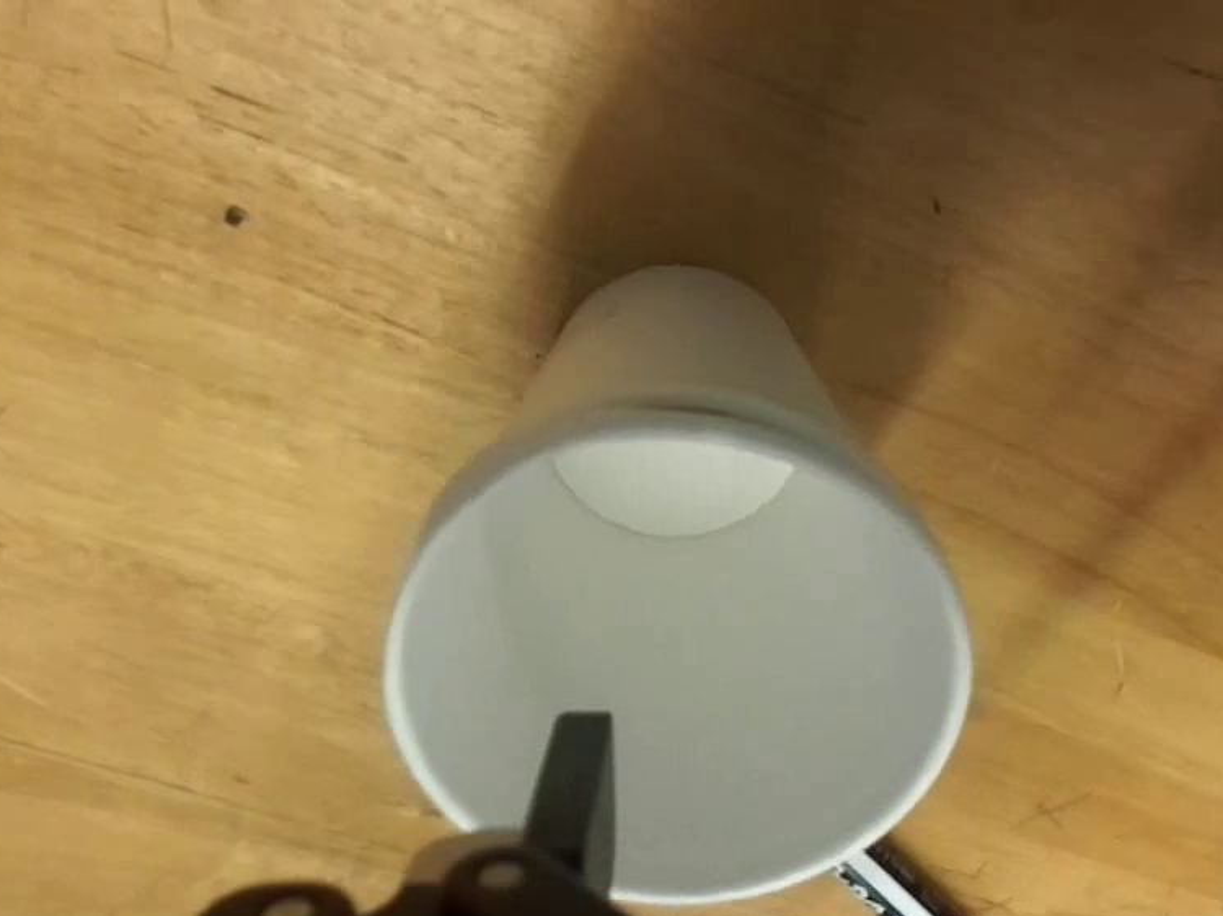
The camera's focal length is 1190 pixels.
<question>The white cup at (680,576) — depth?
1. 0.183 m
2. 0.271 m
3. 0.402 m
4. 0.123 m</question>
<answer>2. 0.271 m</answer>
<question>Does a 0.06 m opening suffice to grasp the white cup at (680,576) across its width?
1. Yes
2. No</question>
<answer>2. No</answer>
